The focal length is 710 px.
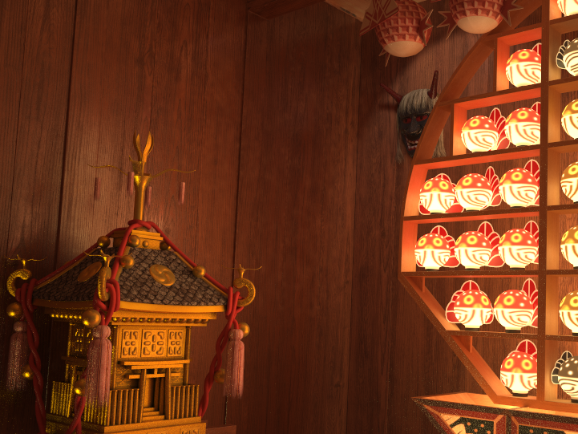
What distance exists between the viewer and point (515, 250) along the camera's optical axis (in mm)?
2405

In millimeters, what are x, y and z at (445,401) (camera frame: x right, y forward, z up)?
(542, 2402, -642)

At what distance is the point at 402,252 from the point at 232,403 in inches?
40.6

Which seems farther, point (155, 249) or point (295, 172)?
point (295, 172)

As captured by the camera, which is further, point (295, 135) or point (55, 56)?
point (295, 135)

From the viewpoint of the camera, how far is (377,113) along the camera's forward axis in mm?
3781

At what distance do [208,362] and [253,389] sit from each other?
0.30 metres

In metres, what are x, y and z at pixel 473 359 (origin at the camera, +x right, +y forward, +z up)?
(0.67, 2.51, -0.52)

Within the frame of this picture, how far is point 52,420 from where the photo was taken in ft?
7.84

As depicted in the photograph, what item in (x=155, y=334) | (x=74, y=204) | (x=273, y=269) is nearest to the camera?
(x=155, y=334)

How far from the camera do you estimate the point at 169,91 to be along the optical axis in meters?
3.02

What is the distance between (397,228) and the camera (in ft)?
11.8

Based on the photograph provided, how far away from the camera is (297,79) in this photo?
3.56 m

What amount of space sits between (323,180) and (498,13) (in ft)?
4.83

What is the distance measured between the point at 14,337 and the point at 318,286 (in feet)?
5.06

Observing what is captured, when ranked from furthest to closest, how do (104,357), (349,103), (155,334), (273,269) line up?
(349,103) > (273,269) > (155,334) > (104,357)

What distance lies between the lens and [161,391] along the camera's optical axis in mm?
2354

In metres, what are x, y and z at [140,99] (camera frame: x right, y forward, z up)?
(-0.58, 2.92, 0.46)

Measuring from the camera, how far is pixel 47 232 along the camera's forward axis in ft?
8.59

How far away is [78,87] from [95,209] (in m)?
0.45

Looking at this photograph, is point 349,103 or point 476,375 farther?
point 349,103

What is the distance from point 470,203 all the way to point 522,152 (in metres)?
0.27

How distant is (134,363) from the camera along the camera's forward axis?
2.27 meters
